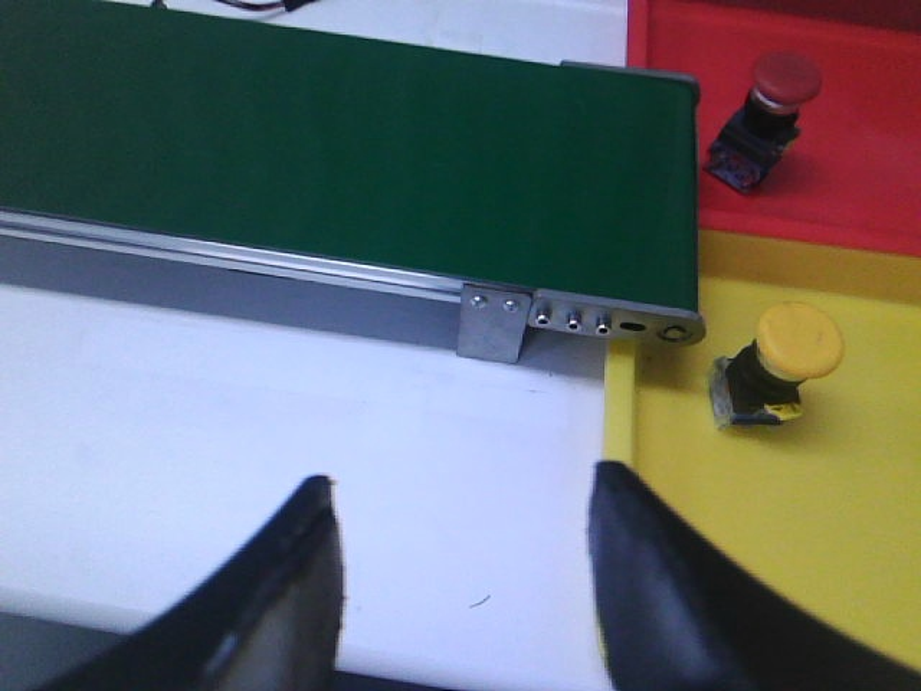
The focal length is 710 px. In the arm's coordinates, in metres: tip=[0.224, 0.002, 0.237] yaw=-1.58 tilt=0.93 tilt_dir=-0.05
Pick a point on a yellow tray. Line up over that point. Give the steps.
Yellow tray: pixel (810, 500)
Going straight down, the gripper lands at: (446, 685)
Offset right in the image ≈ 0.180 m
Offset up in the image ≈ 0.081 m
Image right, in the arm's axes = (cos(yaw), sin(yaw)) = (cos(-1.58), sin(-1.58)) = (-0.009, -1.000)
Image up, in the arm's axes = (-sin(yaw), cos(yaw)) = (1.000, -0.009)
Move = offset right · image right + offset up · image up = 0.180 · (-0.009, -1.000) + 0.081 · (1.000, -0.009) = (0.079, -0.181) m
Goal = tip + move = (0.224, 0.002) + (0.079, -0.181) = (0.303, -0.179) m
Distance to move = √(0.079² + (-0.181)²) = 0.197 m
Lined up before moving (within 0.02 m)? 0.197 ≥ 0.02, so no
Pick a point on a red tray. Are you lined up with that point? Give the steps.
Red tray: pixel (845, 187)
Going straight down, the gripper lands at: (446, 685)
Offset right in the image ≈ 0.253 m
Offset up in the image ≈ 0.280 m
Image right, in the arm's axes = (cos(yaw), sin(yaw)) = (cos(-1.58), sin(-1.58)) = (-0.009, -1.000)
Image up, in the arm's axes = (-sin(yaw), cos(yaw)) = (1.000, -0.009)
Move = offset right · image right + offset up · image up = 0.253 · (-0.009, -1.000) + 0.280 · (1.000, -0.009) = (0.278, -0.256) m
Goal = tip + move = (0.224, 0.002) + (0.278, -0.256) = (0.502, -0.254) m
Distance to move = √(0.278² + (-0.256)²) = 0.378 m
Lined up (within 0.02 m)? 0.378 ≥ 0.02, so no
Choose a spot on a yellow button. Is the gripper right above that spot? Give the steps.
Yellow button: pixel (800, 344)
Going straight down, the gripper lands at: (446, 685)
Offset right in the image ≈ 0.154 m
Offset up in the image ≈ 0.124 m
Image right, in the arm's axes = (cos(yaw), sin(yaw)) = (cos(-1.58), sin(-1.58)) = (-0.009, -1.000)
Image up, in the arm's axes = (-sin(yaw), cos(yaw)) = (1.000, -0.009)
Move = offset right · image right + offset up · image up = 0.154 · (-0.009, -1.000) + 0.124 · (1.000, -0.009) = (0.123, -0.155) m
Goal = tip + move = (0.224, 0.002) + (0.123, -0.155) = (0.347, -0.153) m
Distance to move = √(0.123² + (-0.155)²) = 0.198 m
Lined up (within 0.02 m)? 0.198 ≥ 0.02, so no
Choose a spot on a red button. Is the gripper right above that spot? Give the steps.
Red button: pixel (787, 78)
Going straight down, the gripper lands at: (446, 685)
Offset right in the image ≈ 0.185 m
Offset up in the image ≈ 0.287 m
Image right, in the arm's axes = (cos(yaw), sin(yaw)) = (cos(-1.58), sin(-1.58)) = (-0.009, -1.000)
Image up, in the arm's axes = (-sin(yaw), cos(yaw)) = (1.000, -0.009)
Move = offset right · image right + offset up · image up = 0.185 · (-0.009, -1.000) + 0.287 · (1.000, -0.009) = (0.285, -0.188) m
Goal = tip + move = (0.224, 0.002) + (0.285, -0.188) = (0.509, -0.186) m
Distance to move = √(0.285² + (-0.188)²) = 0.341 m
Lined up (within 0.02 m)? 0.341 ≥ 0.02, so no
